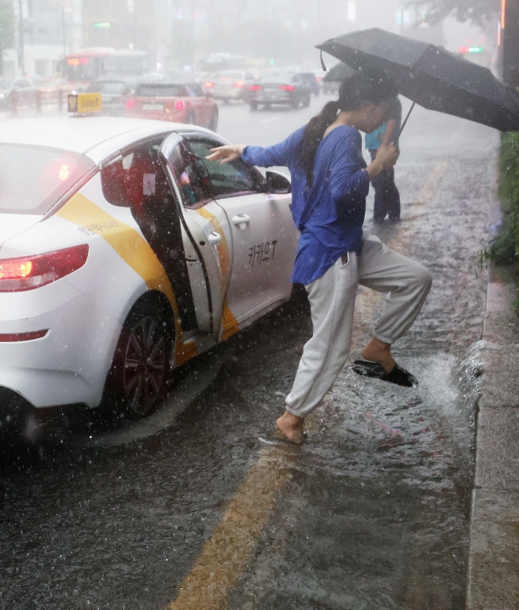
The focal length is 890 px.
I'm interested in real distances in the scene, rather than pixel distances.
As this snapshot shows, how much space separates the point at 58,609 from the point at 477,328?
4012mm

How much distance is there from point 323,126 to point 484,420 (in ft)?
5.11

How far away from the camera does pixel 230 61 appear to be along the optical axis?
69000 mm

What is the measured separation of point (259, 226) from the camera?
5.48 meters

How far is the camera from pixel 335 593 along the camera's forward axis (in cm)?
295

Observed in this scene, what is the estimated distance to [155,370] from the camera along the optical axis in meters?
4.44

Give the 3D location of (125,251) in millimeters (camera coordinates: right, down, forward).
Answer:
(-617, -244, 4098)

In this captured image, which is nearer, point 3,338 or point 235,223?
point 3,338

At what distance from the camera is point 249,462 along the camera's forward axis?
3.99m

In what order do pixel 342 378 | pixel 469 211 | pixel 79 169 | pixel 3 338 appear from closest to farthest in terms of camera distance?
pixel 3 338 < pixel 79 169 < pixel 342 378 < pixel 469 211

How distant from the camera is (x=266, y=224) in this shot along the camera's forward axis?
5.57 metres

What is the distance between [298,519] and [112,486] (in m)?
0.82

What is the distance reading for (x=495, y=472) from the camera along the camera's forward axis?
3.67 meters

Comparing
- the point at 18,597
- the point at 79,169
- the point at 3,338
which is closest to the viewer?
the point at 18,597

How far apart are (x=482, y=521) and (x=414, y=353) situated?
8.05 feet

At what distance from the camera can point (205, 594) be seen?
2.94 m

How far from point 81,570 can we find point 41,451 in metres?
1.08

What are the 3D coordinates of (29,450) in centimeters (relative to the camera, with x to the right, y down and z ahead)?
(-105, 67, 407)

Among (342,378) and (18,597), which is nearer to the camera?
(18,597)

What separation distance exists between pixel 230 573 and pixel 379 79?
7.23 ft

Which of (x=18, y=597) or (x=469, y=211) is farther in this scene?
(x=469, y=211)

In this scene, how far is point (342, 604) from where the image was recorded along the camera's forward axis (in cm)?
289

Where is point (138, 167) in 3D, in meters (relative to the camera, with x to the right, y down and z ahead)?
(-0.62, -0.71, 4.60)
